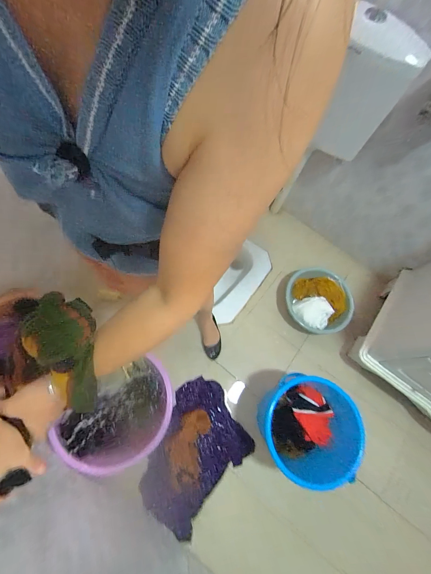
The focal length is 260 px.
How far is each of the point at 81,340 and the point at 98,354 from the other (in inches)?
1.14

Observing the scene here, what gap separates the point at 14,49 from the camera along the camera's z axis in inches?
5.65

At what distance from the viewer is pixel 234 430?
1.017 meters

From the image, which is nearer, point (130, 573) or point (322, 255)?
point (130, 573)

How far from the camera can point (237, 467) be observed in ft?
3.239

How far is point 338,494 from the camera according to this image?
993 mm

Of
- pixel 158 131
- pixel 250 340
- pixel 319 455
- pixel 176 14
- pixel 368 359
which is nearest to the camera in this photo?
pixel 176 14

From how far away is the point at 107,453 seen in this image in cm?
82.1

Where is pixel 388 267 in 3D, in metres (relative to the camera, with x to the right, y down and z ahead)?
(0.784, -0.091, 1.169)

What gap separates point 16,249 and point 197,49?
89.1 cm

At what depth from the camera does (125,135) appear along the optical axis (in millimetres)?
172

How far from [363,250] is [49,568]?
1551 mm

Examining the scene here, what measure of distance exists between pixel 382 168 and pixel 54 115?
118.7 cm

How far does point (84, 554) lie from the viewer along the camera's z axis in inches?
24.48

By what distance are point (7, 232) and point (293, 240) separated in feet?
3.671

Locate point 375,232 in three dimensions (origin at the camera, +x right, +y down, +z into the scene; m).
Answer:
(0.798, -0.270, 1.279)

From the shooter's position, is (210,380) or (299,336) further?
(299,336)

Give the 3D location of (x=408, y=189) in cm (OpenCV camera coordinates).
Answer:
(83.0, -42.1, 110.5)

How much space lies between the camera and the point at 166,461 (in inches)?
38.53

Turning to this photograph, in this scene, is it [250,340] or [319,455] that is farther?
[250,340]

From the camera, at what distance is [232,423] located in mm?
1026

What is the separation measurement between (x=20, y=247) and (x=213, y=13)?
90.8cm

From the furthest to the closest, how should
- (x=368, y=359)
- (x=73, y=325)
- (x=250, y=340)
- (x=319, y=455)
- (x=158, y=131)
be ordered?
(x=250, y=340), (x=368, y=359), (x=319, y=455), (x=73, y=325), (x=158, y=131)
